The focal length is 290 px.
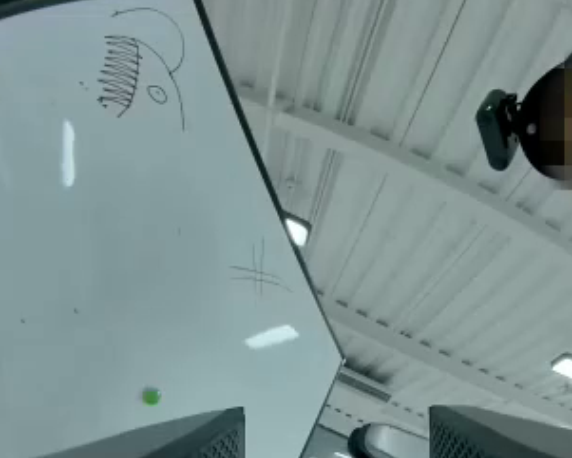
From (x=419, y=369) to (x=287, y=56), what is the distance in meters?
3.20

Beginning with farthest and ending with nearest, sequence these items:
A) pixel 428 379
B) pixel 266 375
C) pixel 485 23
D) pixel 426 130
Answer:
1. pixel 428 379
2. pixel 426 130
3. pixel 485 23
4. pixel 266 375

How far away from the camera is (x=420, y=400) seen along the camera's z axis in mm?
3122

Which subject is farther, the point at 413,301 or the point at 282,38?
the point at 413,301

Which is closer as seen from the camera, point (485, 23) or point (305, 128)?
point (485, 23)

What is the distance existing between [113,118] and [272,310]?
1.669 feet

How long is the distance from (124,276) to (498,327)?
8.703ft

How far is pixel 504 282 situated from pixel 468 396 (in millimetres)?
1939

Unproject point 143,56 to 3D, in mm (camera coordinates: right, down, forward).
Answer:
(-237, -281, 433)

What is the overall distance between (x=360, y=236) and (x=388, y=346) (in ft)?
4.12

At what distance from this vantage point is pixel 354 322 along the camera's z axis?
107.44 inches

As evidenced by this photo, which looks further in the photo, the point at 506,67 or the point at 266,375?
the point at 506,67

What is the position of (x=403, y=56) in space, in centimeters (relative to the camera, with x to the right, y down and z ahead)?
(57.5, -93.3, 133.3)

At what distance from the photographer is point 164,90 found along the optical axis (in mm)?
469

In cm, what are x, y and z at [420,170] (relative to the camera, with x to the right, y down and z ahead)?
(73.8, -34.8, 148.1)

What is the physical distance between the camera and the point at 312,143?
1.90 m

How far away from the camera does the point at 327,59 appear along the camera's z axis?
5.059 feet

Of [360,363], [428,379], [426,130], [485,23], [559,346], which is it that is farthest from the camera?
[360,363]

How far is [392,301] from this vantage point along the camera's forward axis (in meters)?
2.38

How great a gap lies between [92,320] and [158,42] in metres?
0.45

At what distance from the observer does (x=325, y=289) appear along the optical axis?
276.3 centimetres

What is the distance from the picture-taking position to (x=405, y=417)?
3494 millimetres

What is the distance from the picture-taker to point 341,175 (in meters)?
1.94
